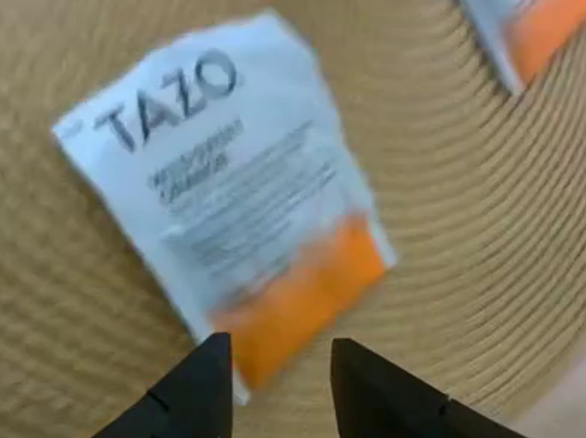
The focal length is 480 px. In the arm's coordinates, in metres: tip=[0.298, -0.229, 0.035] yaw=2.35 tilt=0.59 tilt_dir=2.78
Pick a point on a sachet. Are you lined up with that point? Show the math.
Sachet: at (233, 195)
Spot straight below the gripper: (239, 336)
Offset right in the image ≈ -0.002 m
Offset up in the image ≈ 0.037 m
Image right, in the arm's axes = (cos(yaw), sin(yaw)) = (cos(2.35), sin(2.35)) = (-0.703, 0.711)
Image up, in the arm's axes = (-sin(yaw), cos(yaw)) = (-0.711, -0.703)
Move = offset right × image right + offset up × image up = -0.002 × (-0.703, 0.711) + 0.037 × (-0.711, -0.703) = (-0.025, -0.027) m
Goal = tip + move = (0.298, -0.229) + (-0.025, -0.027) = (0.273, -0.256) m
Length of the move = √((-0.025)² + (-0.027)²) = 0.037 m
Lined up (within 0.02 m)? 0.037 ≥ 0.02, so no
